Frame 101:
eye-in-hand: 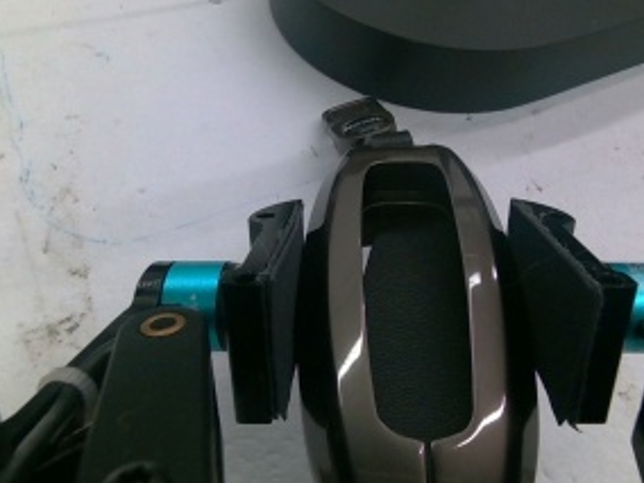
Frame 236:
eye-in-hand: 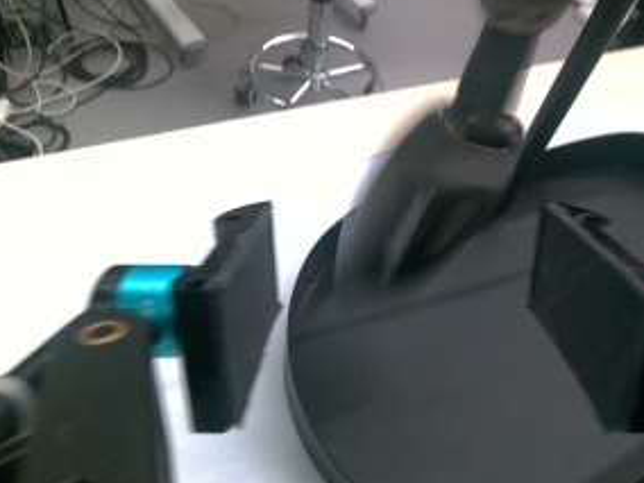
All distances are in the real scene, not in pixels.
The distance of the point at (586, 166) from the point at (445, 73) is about 126 cm.
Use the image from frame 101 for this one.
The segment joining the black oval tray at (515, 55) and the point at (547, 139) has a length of 4 cm.
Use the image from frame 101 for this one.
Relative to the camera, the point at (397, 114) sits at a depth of 19 cm.
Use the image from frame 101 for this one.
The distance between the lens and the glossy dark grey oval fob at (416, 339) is 9 cm.
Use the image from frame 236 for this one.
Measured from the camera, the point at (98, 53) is 136 cm away.
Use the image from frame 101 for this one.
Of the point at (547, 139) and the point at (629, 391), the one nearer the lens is the point at (629, 391).
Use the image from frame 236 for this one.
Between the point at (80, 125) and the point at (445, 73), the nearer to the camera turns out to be the point at (80, 125).
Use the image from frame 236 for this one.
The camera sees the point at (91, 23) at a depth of 143 cm.
